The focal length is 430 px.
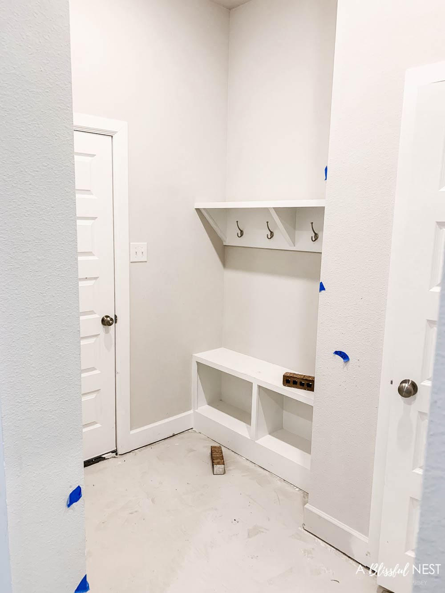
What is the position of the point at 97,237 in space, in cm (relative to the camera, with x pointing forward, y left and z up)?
(245, 71, 33)

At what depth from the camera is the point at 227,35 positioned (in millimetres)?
2850

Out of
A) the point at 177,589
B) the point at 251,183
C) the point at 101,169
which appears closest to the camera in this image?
the point at 177,589

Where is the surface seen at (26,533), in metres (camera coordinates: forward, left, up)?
(1.02, 0.46, -0.56)

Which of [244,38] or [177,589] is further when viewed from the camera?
[244,38]

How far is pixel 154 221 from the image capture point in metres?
2.66

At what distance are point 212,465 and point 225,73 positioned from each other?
2522mm

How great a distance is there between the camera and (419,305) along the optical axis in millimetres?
1562

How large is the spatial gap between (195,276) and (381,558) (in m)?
1.89

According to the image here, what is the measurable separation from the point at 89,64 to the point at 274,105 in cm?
108

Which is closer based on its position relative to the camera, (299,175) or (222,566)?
(222,566)

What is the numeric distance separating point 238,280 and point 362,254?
52.9 inches

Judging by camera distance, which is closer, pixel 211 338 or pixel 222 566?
pixel 222 566

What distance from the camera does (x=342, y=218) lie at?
71.3 inches

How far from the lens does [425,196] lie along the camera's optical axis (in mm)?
1511

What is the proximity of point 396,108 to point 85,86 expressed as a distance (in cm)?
157

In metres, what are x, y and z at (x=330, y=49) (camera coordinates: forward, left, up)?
(2.31, -0.58, 1.33)

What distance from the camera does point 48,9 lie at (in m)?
0.91

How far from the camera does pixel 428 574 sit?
348 mm

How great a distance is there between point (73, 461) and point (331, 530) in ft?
4.56

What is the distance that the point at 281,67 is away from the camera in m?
2.56

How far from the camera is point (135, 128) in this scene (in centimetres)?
250

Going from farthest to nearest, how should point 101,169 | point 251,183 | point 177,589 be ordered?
point 251,183, point 101,169, point 177,589
